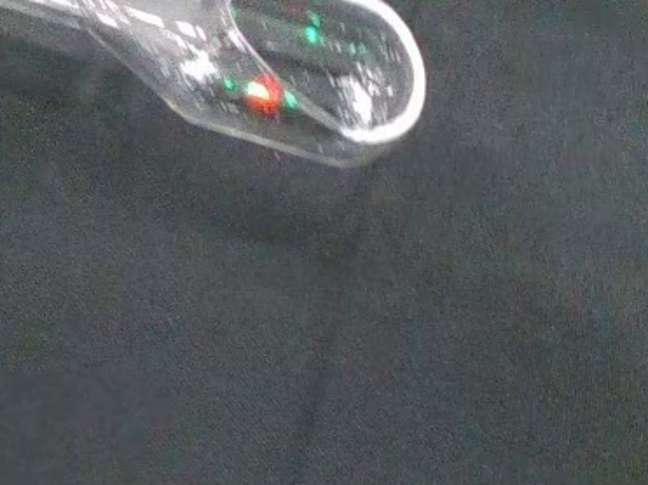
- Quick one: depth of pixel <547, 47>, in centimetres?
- roughly 25.7 cm
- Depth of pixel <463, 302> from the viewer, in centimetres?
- roughly 22.9 cm
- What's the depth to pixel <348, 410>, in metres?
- roughly 0.215 m
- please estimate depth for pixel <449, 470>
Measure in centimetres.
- roughly 21.5 cm
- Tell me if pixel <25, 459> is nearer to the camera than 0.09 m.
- no
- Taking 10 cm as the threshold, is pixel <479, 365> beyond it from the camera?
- yes
